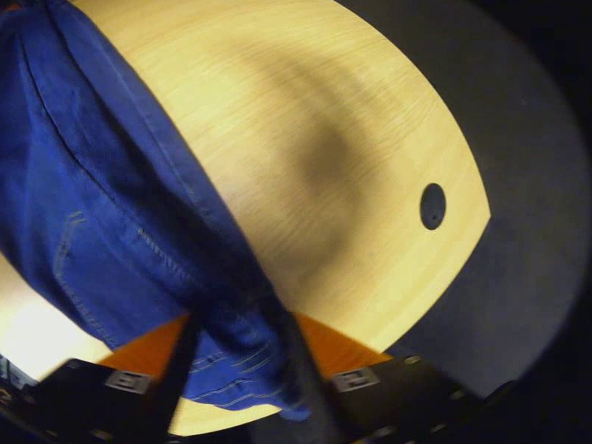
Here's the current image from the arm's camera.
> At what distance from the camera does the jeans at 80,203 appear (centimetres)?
9.7
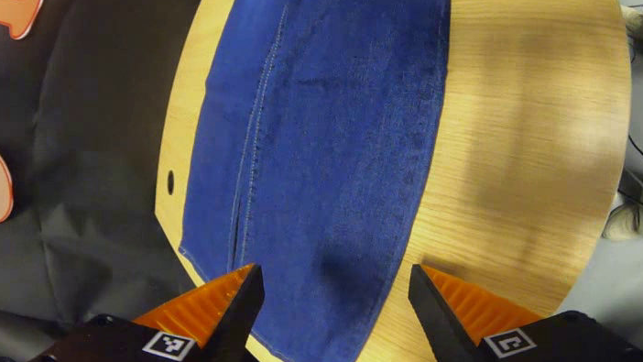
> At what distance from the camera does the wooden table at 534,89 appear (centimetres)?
12.5
